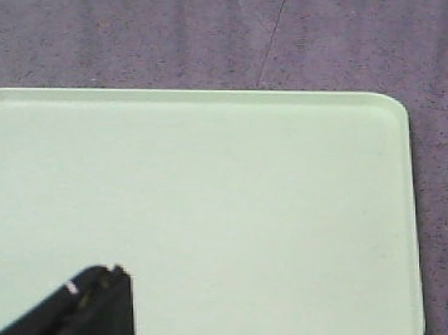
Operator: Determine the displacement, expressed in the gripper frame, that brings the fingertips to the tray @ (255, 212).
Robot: left by 1.7 inches; down by 4.8 inches; forward by 10.7 inches
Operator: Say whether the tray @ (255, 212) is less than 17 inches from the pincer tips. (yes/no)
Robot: yes
